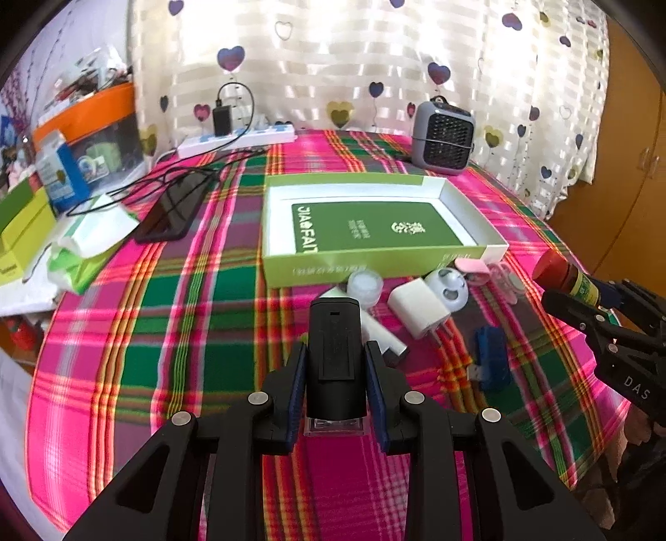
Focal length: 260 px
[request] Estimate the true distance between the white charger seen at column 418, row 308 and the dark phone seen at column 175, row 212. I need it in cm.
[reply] About 28.9 cm.
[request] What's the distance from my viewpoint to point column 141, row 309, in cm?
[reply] About 18.0 cm.
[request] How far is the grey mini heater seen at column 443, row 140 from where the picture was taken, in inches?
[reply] About 14.1 in.
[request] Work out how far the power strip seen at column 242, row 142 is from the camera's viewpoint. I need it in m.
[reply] About 0.441 m.
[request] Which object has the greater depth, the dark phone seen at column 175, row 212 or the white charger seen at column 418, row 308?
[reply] The dark phone.
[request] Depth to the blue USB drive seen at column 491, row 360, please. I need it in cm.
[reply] About 15.6 cm.
